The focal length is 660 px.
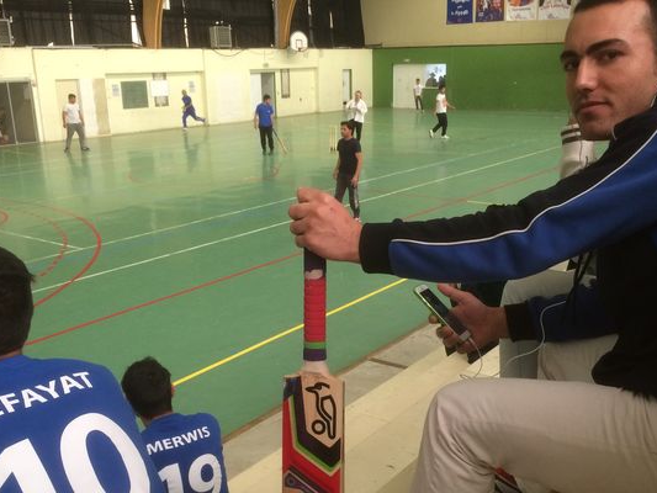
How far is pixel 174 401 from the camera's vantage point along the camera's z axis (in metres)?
5.14

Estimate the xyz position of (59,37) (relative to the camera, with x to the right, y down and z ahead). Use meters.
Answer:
(-10.01, -7.79, 24.79)

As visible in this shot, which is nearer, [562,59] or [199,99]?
[562,59]

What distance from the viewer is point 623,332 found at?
1773 millimetres

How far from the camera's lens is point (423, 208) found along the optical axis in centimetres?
1167

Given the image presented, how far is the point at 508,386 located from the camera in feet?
5.94

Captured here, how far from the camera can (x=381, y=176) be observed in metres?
15.0

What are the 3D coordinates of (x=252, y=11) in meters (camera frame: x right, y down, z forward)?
(-3.63, -11.18, 31.44)

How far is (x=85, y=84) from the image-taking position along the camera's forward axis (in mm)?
24420

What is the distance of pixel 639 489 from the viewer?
1.73 meters

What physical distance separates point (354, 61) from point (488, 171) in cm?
2161

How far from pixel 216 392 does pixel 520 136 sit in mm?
19120

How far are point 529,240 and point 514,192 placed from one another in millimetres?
11811

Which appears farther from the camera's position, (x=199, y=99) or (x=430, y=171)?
(x=199, y=99)

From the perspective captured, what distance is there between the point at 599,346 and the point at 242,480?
6.74 ft

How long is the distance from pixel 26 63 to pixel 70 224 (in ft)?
46.8

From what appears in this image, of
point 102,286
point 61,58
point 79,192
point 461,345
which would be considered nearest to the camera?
point 461,345

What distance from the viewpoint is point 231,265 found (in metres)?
8.67

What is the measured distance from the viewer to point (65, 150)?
20761 millimetres

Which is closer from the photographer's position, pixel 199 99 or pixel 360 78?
pixel 199 99

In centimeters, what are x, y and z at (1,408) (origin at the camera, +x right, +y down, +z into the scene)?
(-81, 40, 165)

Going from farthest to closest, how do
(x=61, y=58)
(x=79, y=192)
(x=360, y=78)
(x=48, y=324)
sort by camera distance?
(x=360, y=78) → (x=61, y=58) → (x=79, y=192) → (x=48, y=324)

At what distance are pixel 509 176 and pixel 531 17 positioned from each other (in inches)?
768
